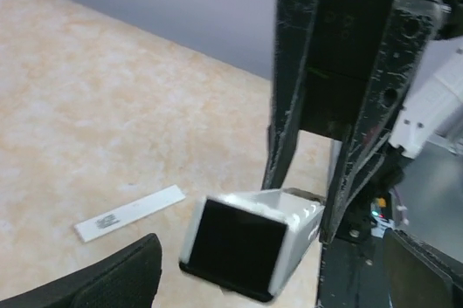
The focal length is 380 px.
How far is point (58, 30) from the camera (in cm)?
68.8
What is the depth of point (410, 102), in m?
0.536
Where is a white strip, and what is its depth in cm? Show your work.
Location: (105, 223)
Edges: (78, 234), (182, 192)
Size in the image = √((182 - 78)² + (234 - 192)²) = 112 px
Physical size ≈ 15.0 cm
Distance = focal length × physical size / size in the image = 380 × 15.0 / 112 = 50.9 cm
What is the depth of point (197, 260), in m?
0.102
